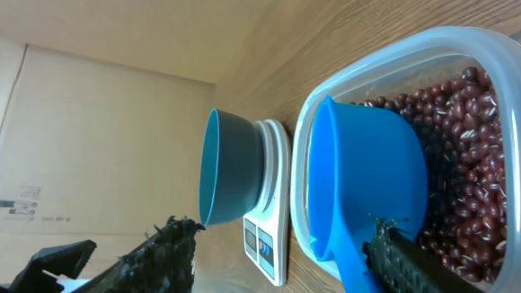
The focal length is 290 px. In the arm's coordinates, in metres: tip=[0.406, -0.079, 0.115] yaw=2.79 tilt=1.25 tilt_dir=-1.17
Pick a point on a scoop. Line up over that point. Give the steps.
Scoop: pixel (360, 176)
Spot straight below the gripper: (464, 236)
Gap right in the image ≈ -0.008 m
Gap up in the image ≈ 0.024 m
Image right, in the arm's axes = (cos(yaw), sin(yaw)) = (cos(2.79), sin(2.79)) = (-0.939, 0.344)
Image up, in the arm's axes = (-sin(yaw), cos(yaw)) = (-0.344, -0.939)
Move = gap right · image right + gap up · image up = -0.008 · (-0.939, 0.344) + 0.024 · (-0.344, -0.939) = (-0.001, -0.025) m
Goal = tip + move = (0.406, -0.079) + (-0.001, -0.025) = (0.405, -0.104) m
Distance to move = √((-0.001)² + (-0.025)²) = 0.025 m
Lined up already (within 0.02 m)? 0.025 ≥ 0.02, so no
